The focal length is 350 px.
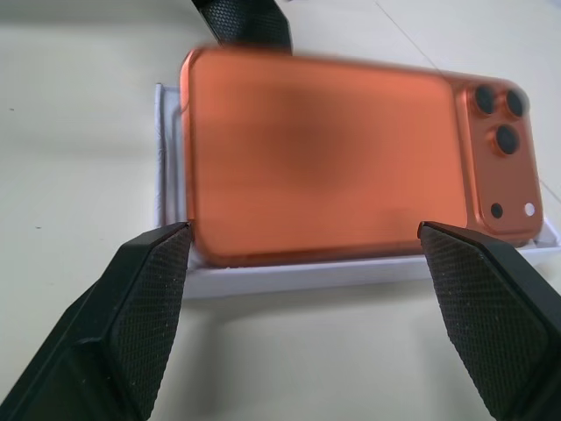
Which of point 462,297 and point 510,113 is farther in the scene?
point 510,113

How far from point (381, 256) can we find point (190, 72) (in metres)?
0.088

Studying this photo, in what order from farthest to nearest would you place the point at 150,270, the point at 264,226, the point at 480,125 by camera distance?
1. the point at 480,125
2. the point at 264,226
3. the point at 150,270

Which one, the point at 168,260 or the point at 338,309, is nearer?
the point at 168,260

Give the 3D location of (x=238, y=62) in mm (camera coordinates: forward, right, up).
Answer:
(114, -12, 49)

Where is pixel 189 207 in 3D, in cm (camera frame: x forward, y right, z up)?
(10.2, -2.5, 0.1)

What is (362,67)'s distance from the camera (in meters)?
0.131

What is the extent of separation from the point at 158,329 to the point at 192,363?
0.040 meters

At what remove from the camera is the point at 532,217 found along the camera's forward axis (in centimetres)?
14.9

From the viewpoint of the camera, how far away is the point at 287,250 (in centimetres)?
10.7

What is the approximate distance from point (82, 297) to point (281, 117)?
7.9cm

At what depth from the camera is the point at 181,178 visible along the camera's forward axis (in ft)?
0.387

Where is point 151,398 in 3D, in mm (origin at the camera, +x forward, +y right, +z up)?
(69, -25, -38)

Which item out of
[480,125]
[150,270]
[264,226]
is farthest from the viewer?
[480,125]

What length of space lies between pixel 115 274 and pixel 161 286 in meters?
0.012

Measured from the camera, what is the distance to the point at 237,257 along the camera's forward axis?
103 millimetres

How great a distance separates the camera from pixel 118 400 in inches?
2.39

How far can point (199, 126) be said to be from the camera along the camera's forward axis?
4.18 inches

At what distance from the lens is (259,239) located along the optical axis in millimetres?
105

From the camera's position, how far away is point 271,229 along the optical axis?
0.106m

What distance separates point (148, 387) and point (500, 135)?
0.159 metres

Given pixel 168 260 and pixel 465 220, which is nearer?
pixel 168 260

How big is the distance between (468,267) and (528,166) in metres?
0.108
